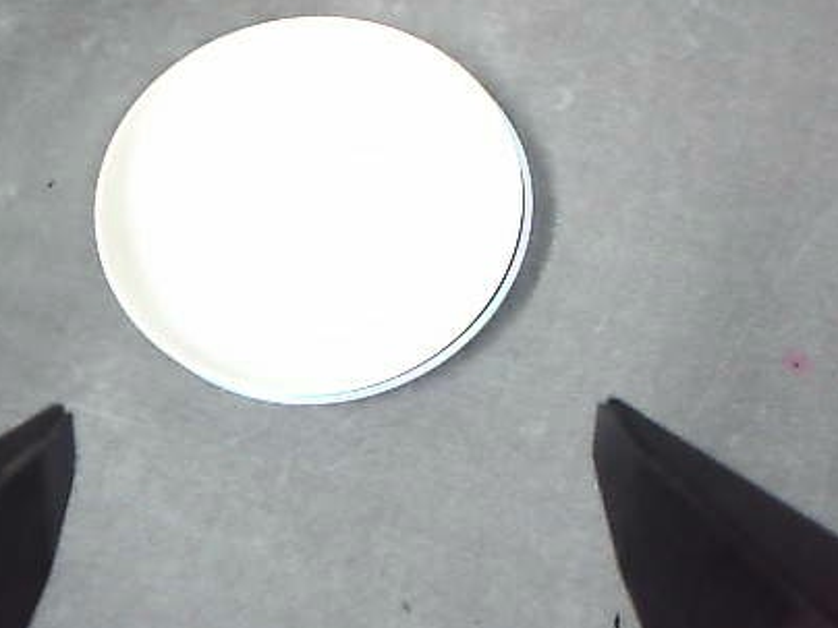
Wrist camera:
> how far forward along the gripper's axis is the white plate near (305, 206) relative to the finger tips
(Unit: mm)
333 millimeters more.
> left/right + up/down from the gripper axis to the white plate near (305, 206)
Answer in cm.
You'd move 1.4 centimeters to the left and 9.6 centimeters down.
